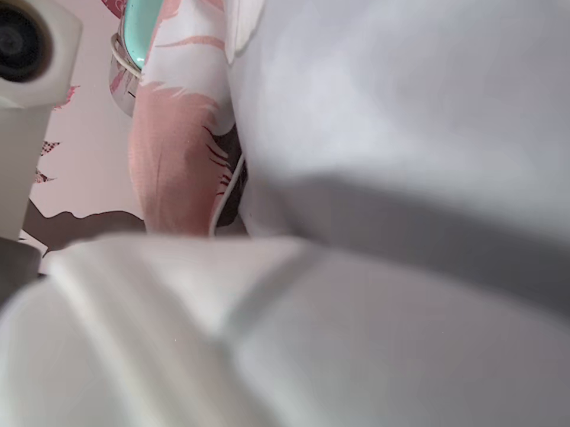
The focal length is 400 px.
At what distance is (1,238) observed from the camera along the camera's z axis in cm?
12.5

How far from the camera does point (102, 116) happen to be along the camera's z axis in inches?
28.07

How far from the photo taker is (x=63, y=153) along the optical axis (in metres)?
0.682

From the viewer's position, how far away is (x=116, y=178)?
2.351ft

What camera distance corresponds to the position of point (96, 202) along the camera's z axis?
701 mm

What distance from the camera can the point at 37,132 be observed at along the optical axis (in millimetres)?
131

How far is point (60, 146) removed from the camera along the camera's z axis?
680mm

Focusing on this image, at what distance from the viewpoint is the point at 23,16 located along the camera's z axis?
0.391 feet
